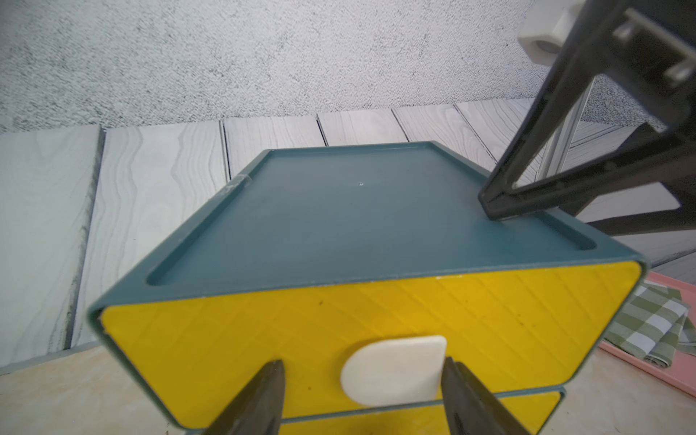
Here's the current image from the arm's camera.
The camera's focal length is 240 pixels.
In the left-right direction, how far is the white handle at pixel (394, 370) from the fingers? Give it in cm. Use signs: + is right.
+1.4
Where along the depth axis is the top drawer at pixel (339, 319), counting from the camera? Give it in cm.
8.3
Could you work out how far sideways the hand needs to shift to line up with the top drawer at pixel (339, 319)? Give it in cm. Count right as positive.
-0.6
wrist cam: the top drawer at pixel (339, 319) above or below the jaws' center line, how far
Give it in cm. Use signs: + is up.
+2.5
